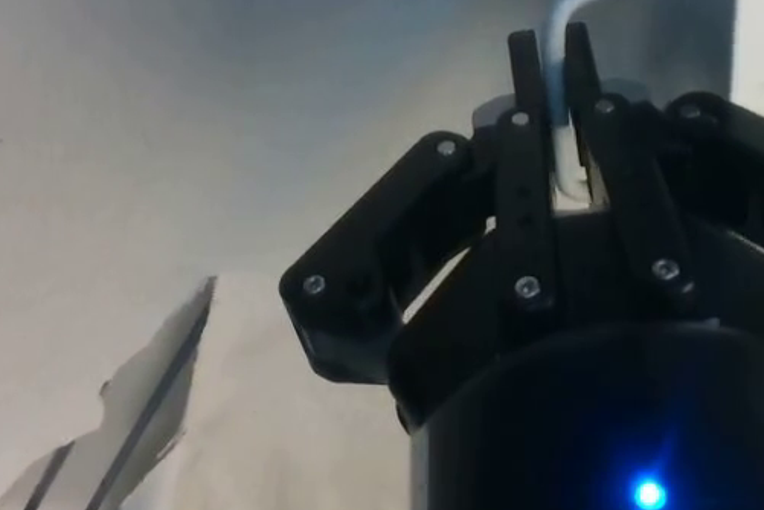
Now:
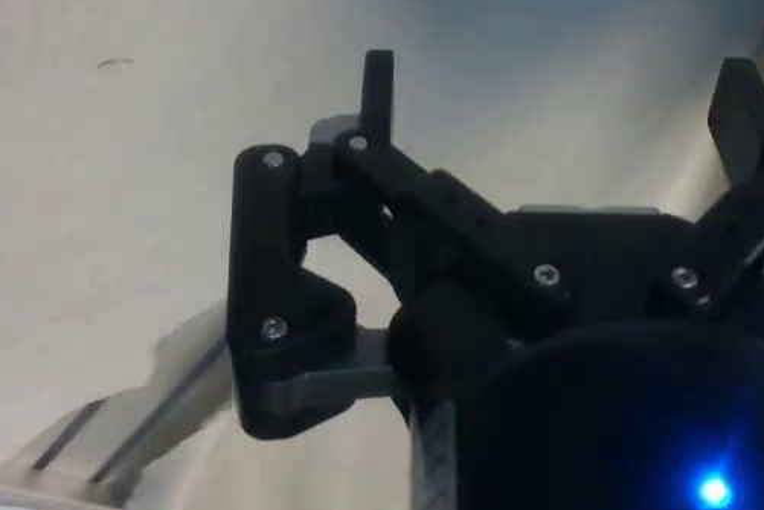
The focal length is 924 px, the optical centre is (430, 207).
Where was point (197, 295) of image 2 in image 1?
[128, 338]
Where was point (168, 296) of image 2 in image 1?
[100, 344]
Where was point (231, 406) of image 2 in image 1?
[181, 436]
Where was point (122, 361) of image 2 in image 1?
[74, 408]
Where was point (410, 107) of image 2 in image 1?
[282, 135]
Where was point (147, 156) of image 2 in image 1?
[41, 221]
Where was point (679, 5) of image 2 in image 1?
out of view
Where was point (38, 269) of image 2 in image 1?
out of view
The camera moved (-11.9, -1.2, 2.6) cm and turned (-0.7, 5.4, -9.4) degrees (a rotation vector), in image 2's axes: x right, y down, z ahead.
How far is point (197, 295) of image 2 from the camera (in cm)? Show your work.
In image 1: (128, 338)
Lens distortion: small
Corrected for the turn = (128, 338) rotated by (0.7, -5.4, 9.4) degrees = (12, 271)
Shift in x = 12 − 197 = -185 px
Pixels from centre = 12 − 430 = -418 px
Depth = (focal length × move right − pixels from centre × move ahead) ÷ shift = (924 × (-11.9) − (-418) × 2.6) ÷ (-185) = (-10995.6 − (-1086.8)) ÷ (-185) = -9908.8 ÷ (-185) = 53.6 cm
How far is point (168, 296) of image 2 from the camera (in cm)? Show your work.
In image 1: (100, 344)
Lens distortion: small
Corrected for the turn = (100, 344) rotated by (0.7, -5.4, 9.4) degrees = (-19, 273)
Shift in x = -19 − 168 = -187 px
Pixels from centre = -19 − 430 = -449 px
Depth = (focal length × move right − pixels from centre × move ahead) ÷ shift = (924 × (-11.9) − (-449) × 2.6) ÷ (-187) = (-10995.6 − (-1167.4)) ÷ (-187) = -9828.2 ÷ (-187) = 52.6 cm
